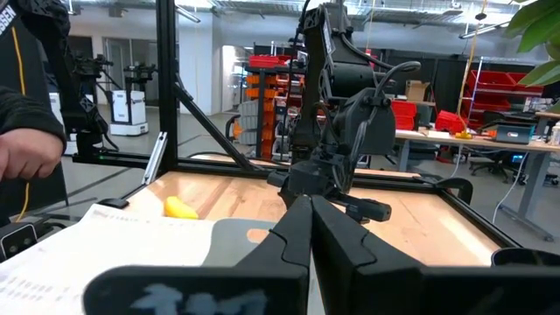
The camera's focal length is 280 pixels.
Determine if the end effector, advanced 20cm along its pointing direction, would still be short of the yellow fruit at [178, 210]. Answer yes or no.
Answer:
Yes
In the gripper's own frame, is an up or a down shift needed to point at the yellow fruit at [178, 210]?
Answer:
Down
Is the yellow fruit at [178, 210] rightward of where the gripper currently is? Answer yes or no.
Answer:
No
